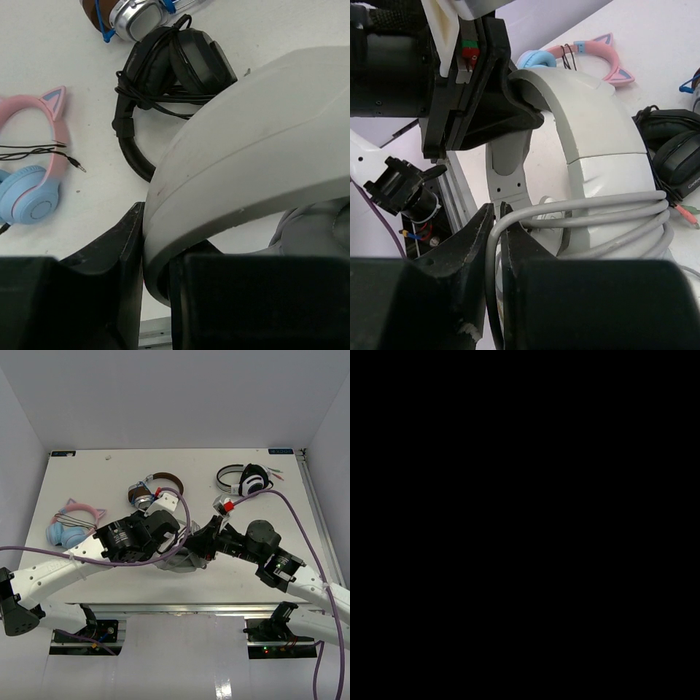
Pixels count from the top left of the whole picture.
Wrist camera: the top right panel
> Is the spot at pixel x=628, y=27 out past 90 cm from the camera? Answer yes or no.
No.
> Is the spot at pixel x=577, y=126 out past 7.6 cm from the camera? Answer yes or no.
Yes.
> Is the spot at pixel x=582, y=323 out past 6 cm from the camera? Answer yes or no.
No.
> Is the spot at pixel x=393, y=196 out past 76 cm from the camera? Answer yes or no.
No.
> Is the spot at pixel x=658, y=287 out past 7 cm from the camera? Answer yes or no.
No.
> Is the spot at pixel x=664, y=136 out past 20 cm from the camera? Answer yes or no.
Yes.
